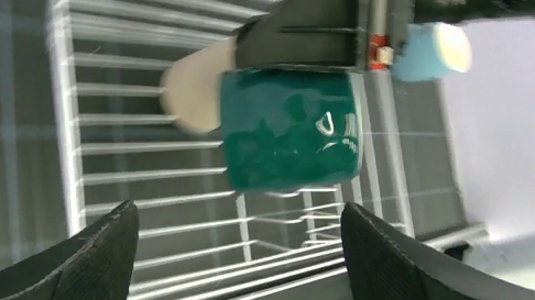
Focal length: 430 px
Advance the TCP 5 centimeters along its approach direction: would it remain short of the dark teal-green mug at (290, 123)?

yes

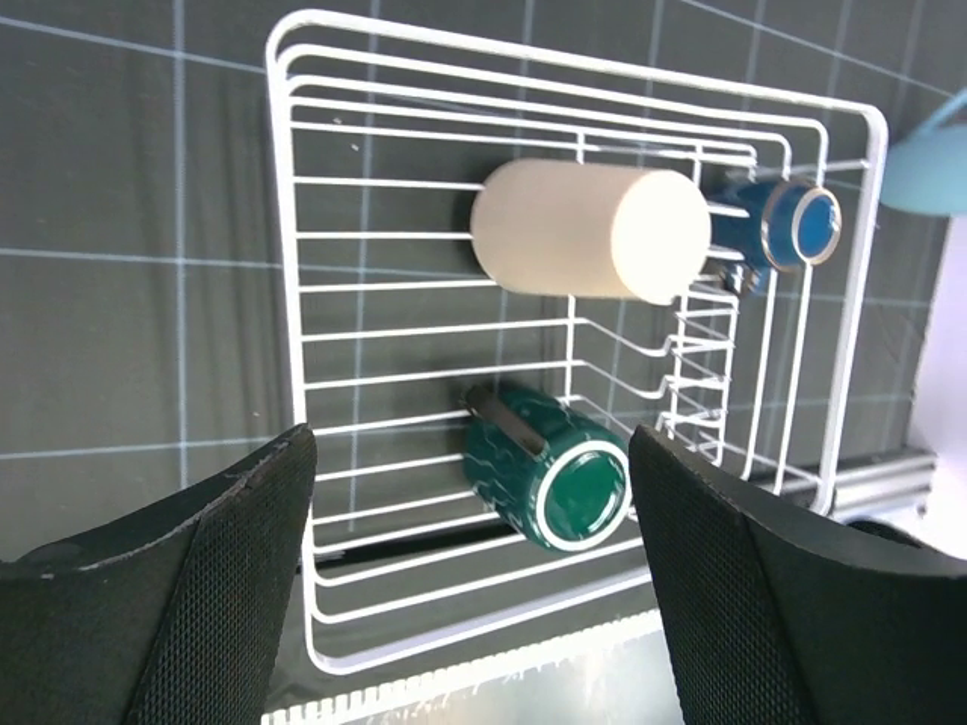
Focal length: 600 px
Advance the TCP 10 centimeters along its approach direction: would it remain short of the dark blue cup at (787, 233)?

yes

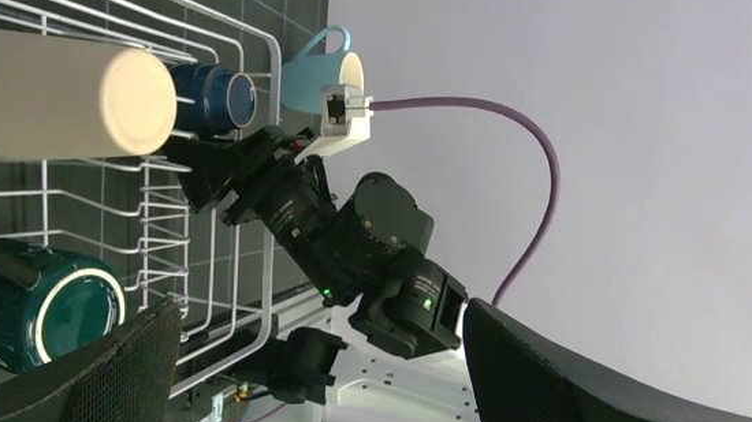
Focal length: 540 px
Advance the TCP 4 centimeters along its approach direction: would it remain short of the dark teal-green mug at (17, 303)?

yes

